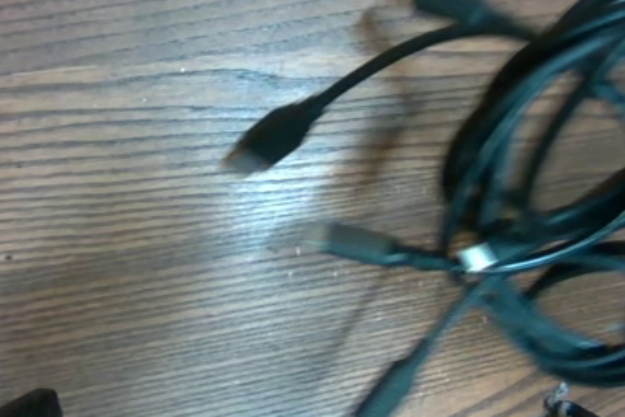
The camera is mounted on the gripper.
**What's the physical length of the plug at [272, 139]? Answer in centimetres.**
Roughly 4.6 cm.

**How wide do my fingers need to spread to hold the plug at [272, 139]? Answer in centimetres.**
I'd say 1.9 cm.

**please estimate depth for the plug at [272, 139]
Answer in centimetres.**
That's 20.8 cm.

